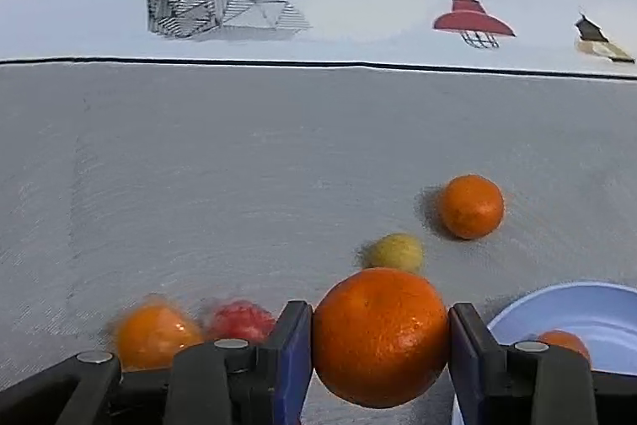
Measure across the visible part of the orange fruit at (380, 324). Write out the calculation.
Physical size: about 3.3 cm
Edge pixels: (380, 267), (380, 407)
Size in the image = 407 - 267 = 140 px
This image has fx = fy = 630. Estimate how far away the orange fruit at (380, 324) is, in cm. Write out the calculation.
Depth = focal length * physical size / size in the image = 630 * 3.3 / 140 = 14.8 cm
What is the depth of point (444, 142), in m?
0.433
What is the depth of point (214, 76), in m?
0.419
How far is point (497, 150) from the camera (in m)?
0.439
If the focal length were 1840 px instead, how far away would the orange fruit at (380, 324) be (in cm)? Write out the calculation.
Depth = focal length * physical size / size in the image = 1840 * 3.3 / 140 = 43.4 cm
